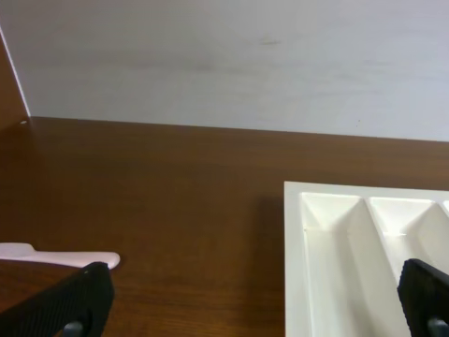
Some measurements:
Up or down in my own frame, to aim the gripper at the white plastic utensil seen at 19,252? down
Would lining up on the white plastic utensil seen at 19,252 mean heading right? no
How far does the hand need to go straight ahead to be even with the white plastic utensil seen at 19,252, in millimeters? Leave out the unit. 177
